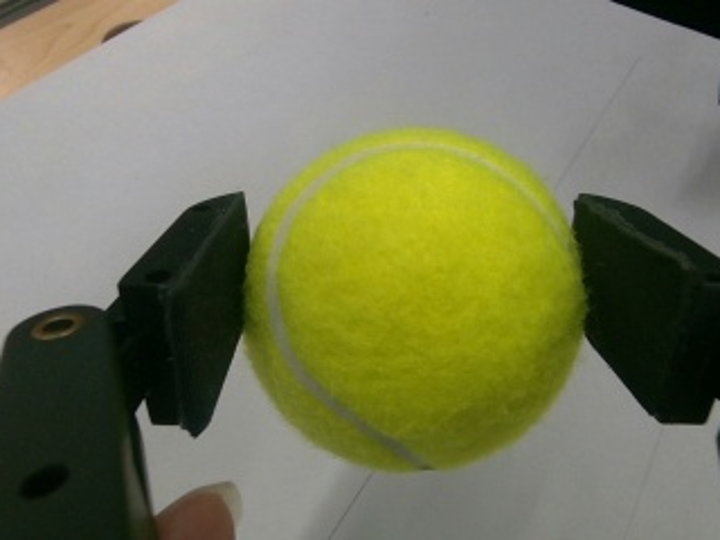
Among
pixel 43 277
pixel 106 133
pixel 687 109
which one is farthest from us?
pixel 687 109

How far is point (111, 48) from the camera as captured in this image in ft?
1.079

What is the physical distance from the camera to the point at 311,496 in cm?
18.3

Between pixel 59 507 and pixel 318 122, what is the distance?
273mm

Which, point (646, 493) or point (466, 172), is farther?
point (646, 493)

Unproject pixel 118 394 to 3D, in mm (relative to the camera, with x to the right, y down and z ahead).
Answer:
(-31, 16, 63)

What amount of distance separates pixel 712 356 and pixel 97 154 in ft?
0.968

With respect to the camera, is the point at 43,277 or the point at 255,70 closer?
the point at 43,277

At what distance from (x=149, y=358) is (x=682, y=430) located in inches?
8.62

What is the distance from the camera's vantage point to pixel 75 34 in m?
0.370

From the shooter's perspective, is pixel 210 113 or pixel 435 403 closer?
pixel 435 403

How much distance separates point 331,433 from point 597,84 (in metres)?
0.334

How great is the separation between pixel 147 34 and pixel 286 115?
129 millimetres

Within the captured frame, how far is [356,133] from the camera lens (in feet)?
0.960

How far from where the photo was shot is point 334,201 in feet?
0.302

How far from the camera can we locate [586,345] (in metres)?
0.223

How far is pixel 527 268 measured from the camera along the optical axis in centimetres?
8.9

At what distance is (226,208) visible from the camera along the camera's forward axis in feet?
0.327

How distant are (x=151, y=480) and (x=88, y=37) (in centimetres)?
33.8

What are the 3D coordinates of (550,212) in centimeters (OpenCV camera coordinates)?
(3.9, -1.2, 9.7)

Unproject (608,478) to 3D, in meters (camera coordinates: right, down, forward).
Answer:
(0.100, 0.083, 0.191)

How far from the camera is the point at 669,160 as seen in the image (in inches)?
11.57

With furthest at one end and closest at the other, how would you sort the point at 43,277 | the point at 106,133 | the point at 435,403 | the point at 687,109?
the point at 687,109 > the point at 106,133 > the point at 43,277 > the point at 435,403
